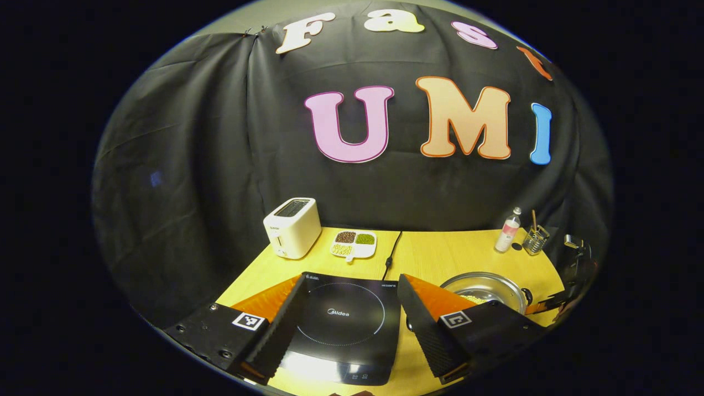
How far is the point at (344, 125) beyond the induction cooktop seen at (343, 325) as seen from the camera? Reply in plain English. 0.274 metres more distance.
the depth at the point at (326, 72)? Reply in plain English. The camera is 0.461 metres from the point at (326, 72).
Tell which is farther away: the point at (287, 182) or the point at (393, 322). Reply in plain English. Looks like the point at (287, 182).
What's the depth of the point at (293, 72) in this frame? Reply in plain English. Its depth is about 0.487 metres.
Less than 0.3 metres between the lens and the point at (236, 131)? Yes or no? No.
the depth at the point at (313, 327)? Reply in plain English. Its depth is about 0.259 metres.
